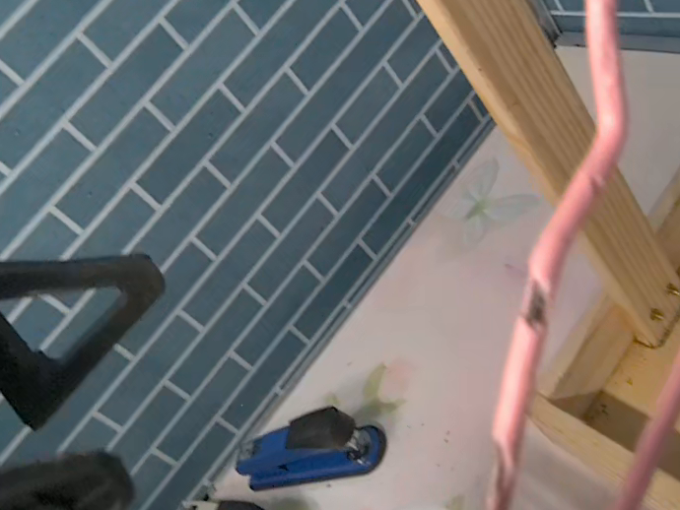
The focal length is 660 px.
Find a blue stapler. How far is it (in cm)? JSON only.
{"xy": [316, 448], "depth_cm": 57.2}
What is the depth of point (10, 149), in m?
0.584
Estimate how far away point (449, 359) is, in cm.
60.2
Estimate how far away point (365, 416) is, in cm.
62.0
